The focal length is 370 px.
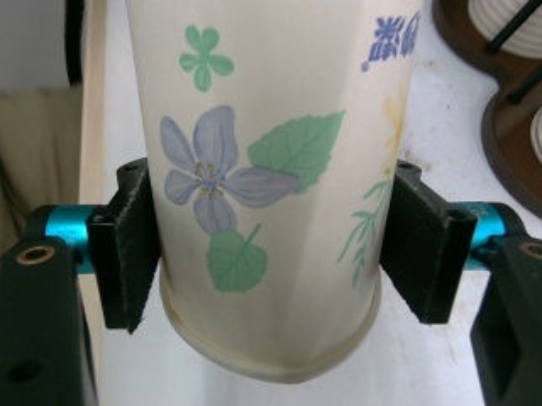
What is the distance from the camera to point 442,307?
0.09m

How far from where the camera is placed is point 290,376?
93 mm

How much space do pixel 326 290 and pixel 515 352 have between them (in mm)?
35

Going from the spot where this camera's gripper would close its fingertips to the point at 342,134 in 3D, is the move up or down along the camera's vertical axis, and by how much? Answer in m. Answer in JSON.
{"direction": "up", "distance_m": 0.021}

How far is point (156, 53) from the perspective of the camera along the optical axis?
65 millimetres

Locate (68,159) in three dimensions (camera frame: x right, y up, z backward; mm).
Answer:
(-179, 38, -308)

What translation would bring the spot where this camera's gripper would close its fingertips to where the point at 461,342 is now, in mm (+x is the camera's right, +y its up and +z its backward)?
(93, -58, -71)

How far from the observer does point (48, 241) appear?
7.0cm

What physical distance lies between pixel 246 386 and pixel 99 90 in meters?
0.19

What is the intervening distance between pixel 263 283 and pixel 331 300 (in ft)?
0.06

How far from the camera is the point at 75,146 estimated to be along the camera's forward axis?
31.2 cm

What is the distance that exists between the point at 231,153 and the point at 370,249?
0.136 feet

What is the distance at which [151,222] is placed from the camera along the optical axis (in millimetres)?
91

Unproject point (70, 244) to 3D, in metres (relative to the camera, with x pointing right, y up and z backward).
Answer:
(-0.043, -0.009, -0.074)

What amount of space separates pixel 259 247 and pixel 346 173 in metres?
0.02

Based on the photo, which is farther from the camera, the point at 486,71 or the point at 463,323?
the point at 486,71

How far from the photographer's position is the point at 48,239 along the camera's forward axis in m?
0.07

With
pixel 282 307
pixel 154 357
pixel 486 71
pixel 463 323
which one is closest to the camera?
pixel 282 307

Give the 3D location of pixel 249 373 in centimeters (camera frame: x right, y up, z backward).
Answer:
(-0.6, -4.3, -9.2)

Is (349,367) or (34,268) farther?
(349,367)

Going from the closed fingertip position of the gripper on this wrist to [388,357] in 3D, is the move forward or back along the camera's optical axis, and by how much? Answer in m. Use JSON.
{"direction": "forward", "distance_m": 0.065}

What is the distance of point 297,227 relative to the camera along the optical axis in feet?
0.25

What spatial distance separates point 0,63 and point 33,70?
0.11m

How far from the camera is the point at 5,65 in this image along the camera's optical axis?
1103mm

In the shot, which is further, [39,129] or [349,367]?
[39,129]

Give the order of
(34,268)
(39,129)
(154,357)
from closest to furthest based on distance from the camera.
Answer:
1. (34,268)
2. (154,357)
3. (39,129)

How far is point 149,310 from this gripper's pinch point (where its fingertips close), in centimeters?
9.3
